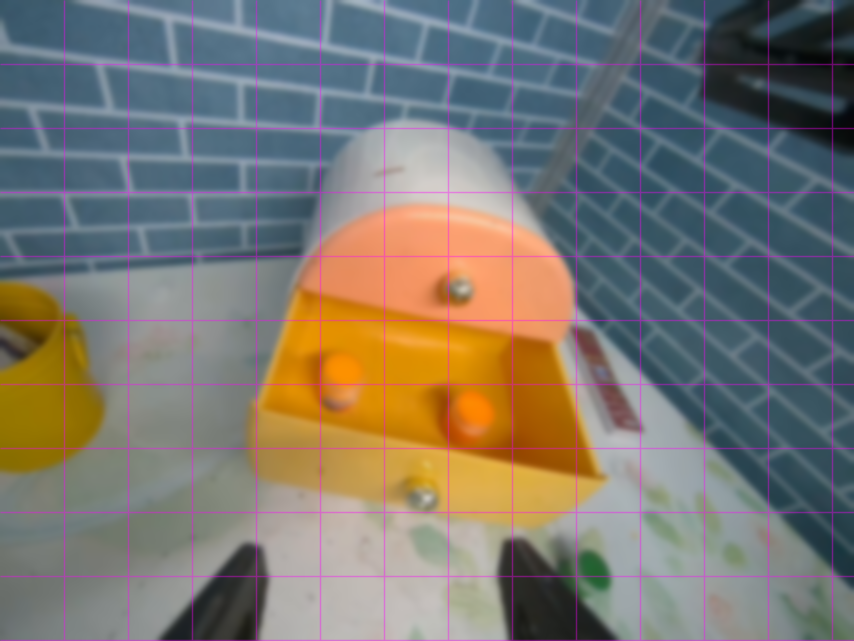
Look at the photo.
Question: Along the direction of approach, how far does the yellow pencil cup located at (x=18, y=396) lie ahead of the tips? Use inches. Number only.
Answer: 5.8

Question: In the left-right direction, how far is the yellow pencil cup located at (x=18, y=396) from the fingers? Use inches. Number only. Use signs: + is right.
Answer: -10.0

